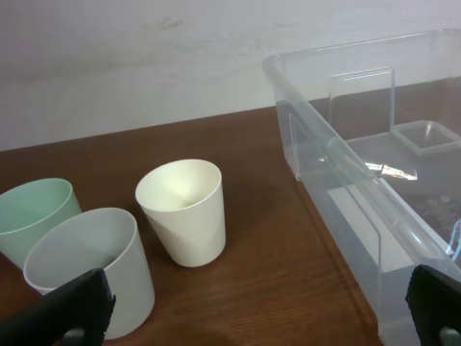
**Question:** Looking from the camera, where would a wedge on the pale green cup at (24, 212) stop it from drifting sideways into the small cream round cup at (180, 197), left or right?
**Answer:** right

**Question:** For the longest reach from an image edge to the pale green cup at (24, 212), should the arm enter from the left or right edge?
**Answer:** right

